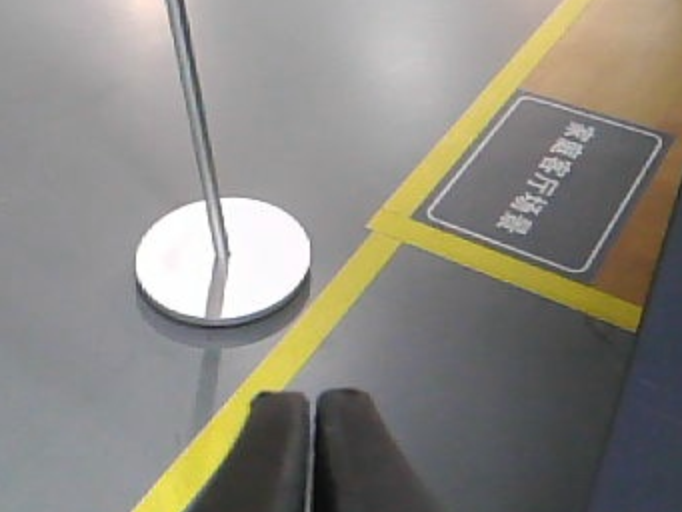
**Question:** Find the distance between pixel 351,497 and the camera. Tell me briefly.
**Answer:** Estimated at 0.09 m.

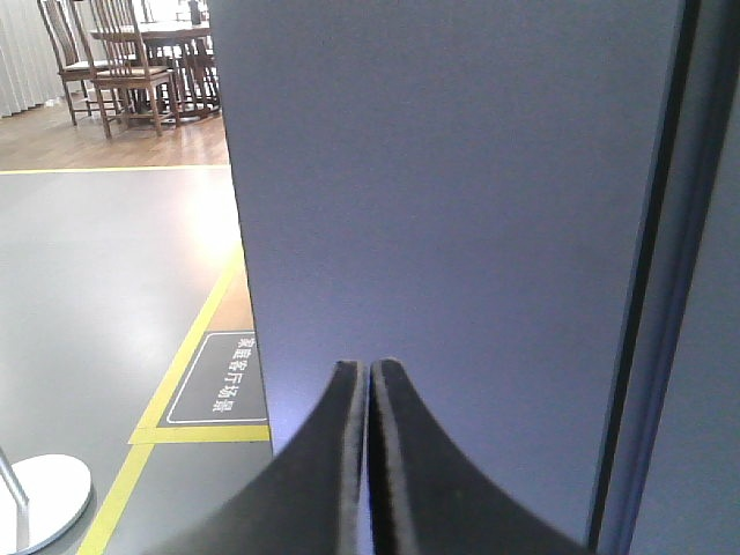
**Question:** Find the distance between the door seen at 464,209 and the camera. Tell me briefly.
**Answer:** Estimated at 0.52 m.

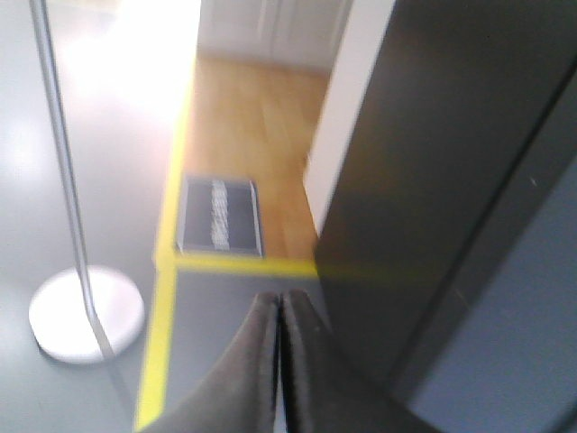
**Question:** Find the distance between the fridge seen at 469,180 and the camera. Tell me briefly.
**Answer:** Estimated at 0.73 m.

